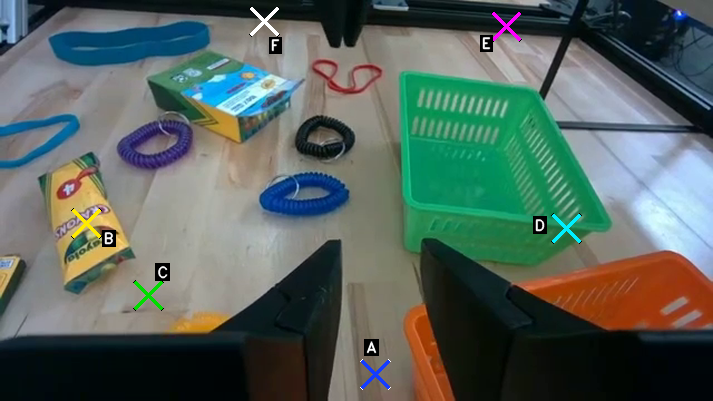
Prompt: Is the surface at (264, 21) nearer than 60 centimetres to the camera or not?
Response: Yep.

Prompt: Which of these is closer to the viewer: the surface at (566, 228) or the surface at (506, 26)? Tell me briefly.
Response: The surface at (566, 228).

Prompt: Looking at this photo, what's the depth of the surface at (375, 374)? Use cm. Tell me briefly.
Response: About 18.2 centimetres from the camera.

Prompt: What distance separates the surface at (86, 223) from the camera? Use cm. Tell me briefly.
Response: The depth is 20.0 centimetres.

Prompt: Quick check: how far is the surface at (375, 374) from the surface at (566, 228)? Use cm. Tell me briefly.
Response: Approximately 12.6 centimetres.

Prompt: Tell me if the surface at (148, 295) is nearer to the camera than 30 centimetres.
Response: Yep.

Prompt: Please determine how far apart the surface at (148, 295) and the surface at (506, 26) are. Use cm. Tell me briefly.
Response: 56.8 centimetres

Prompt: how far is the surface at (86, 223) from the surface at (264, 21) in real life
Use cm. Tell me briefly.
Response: ~37.6 centimetres

